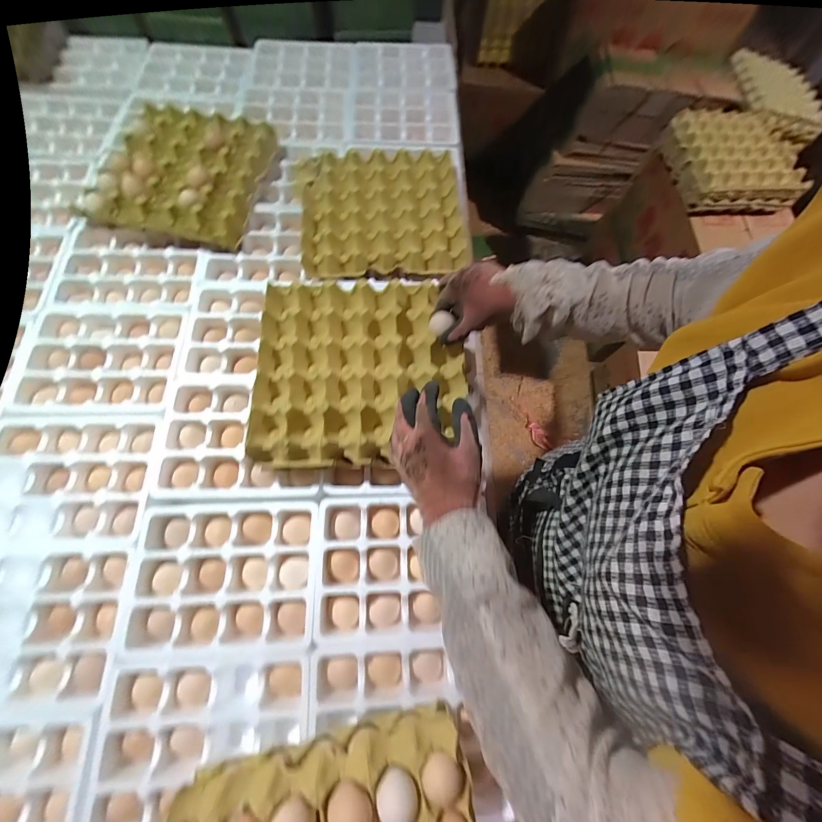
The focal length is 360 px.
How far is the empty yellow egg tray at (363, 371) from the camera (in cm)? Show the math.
Endpoints: (253, 383), (468, 383)
Actual size ~ 31.1 cm
Size in the image = 468 - 253 = 215 px
Distance from the camera = focal length * actual size / size in the image = 360 * 31.1 / 215 = 52.1 cm
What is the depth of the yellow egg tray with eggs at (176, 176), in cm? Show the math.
Endpoints: (75, 207), (276, 134)
Actual size ~ 42.1 cm
Size in the image = sqrt((276 - 75)**2 + (207 - 134)**2) = 214 px
Distance from the camera = focal length * actual size / size in the image = 360 * 42.1 / 214 = 70.8 cm
